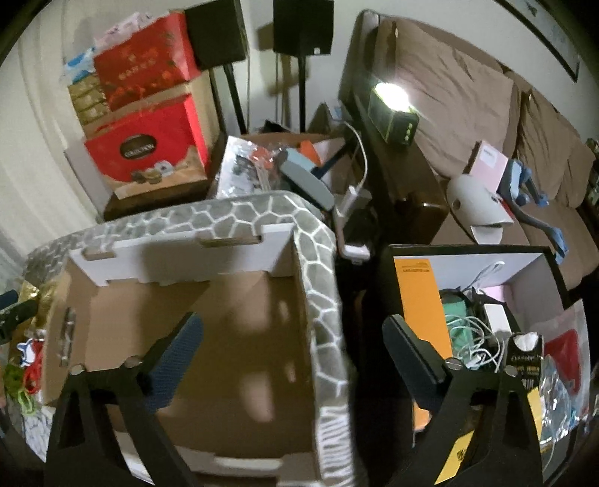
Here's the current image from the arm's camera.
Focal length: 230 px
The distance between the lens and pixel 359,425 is 0.150 m.
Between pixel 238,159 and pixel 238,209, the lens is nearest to pixel 238,209.
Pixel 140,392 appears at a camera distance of 0.050 m.
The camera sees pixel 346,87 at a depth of 0.763 m.
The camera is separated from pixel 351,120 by 0.663 m.
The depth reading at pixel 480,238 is 0.452 m.
